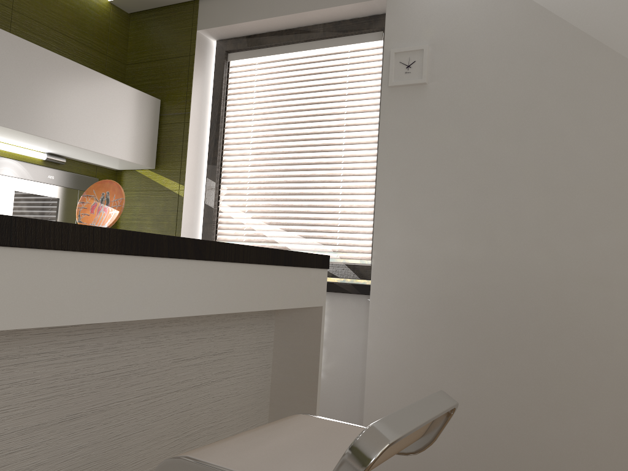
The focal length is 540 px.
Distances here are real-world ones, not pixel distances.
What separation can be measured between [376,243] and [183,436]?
1.27 metres

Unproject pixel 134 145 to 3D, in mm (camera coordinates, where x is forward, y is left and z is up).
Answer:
(3174, 1051, 528)

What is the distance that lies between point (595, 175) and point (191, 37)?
2.39 m

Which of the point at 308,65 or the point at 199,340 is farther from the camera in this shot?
the point at 308,65

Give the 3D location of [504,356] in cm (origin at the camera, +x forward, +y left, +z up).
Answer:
(228, -80, -50)

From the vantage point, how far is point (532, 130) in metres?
2.30

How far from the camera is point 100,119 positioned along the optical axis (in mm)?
2952

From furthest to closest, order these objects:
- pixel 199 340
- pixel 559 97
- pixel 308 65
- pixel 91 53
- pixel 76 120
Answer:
pixel 308 65, pixel 91 53, pixel 76 120, pixel 559 97, pixel 199 340

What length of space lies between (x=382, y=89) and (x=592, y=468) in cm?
184

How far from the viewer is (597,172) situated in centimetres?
218

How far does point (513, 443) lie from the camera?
87.9 inches

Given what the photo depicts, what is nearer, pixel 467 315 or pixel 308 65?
pixel 467 315

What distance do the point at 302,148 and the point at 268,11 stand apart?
9558mm

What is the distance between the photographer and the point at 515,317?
2270 millimetres

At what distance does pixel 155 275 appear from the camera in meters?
1.25

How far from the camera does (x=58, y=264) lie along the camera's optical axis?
3.34ft

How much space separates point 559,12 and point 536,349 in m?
1.42

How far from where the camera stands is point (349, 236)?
2.97m

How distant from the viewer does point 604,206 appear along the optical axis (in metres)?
2.16

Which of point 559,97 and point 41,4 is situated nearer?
point 559,97

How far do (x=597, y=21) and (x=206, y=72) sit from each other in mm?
2184

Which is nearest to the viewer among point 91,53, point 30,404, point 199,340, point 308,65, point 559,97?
point 30,404

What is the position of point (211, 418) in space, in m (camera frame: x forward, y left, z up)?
(1.80, 0.34, -0.61)
